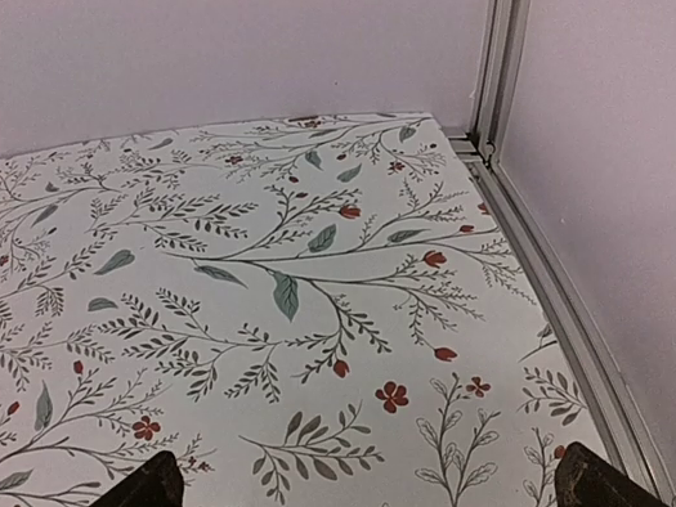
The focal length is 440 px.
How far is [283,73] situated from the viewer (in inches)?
15.97

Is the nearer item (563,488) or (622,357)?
(563,488)

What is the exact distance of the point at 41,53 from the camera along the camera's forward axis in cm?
34.9

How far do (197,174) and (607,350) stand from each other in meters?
0.354

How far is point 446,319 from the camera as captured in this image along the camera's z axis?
24.7cm

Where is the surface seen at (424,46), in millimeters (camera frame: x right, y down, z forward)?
(84, -205, 397)

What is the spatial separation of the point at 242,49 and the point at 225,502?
374 millimetres

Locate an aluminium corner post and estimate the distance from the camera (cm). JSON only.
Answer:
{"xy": [501, 36], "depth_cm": 37.2}

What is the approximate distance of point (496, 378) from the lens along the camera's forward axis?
8.53 inches

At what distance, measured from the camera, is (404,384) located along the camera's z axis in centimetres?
21.7

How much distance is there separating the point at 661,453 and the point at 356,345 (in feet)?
0.686

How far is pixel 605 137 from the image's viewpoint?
266 millimetres

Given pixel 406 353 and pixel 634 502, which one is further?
pixel 406 353

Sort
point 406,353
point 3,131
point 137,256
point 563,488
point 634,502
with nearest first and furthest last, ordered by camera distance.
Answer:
1. point 634,502
2. point 563,488
3. point 406,353
4. point 137,256
5. point 3,131

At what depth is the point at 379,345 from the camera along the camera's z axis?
0.235 metres

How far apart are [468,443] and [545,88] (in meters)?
0.308

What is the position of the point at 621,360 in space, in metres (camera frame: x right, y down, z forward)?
(0.196, 0.075, 0.255)

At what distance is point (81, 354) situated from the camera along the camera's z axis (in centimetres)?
22.8
